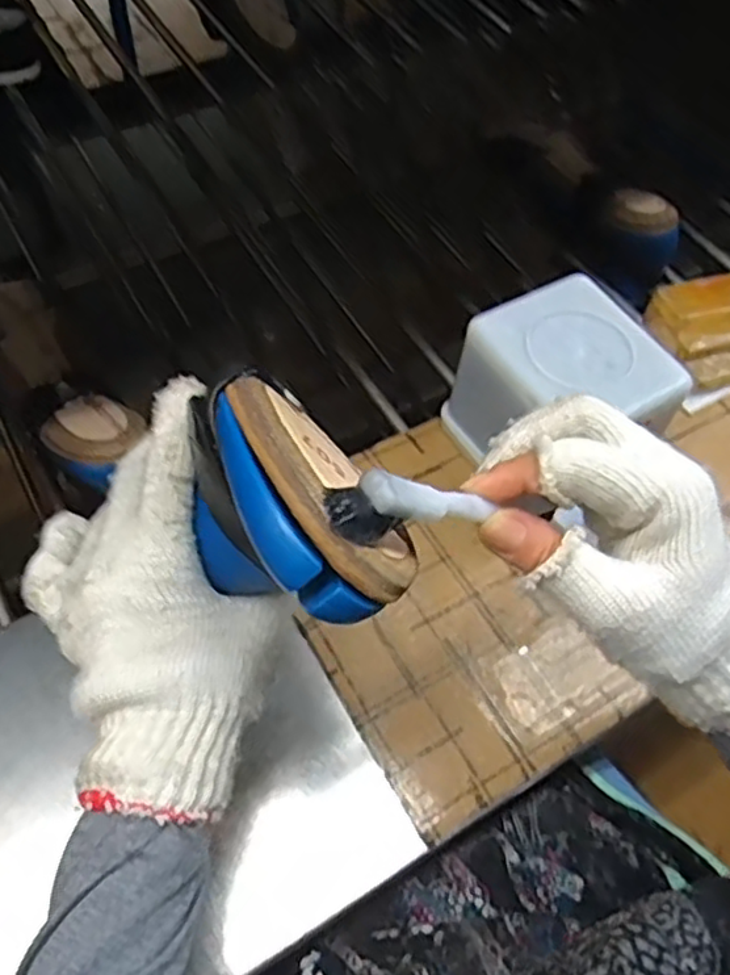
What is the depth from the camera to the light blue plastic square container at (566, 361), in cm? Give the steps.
Edges: (453, 383), (693, 383)
True size across the view ≈ 15.7 cm
Apparent size = 693 − 453 = 240 px
Focal length ≈ 770 px
Depth = focal length × true size ÷ apparent size = 770 × 15.7 ÷ 240 = 50.4 cm
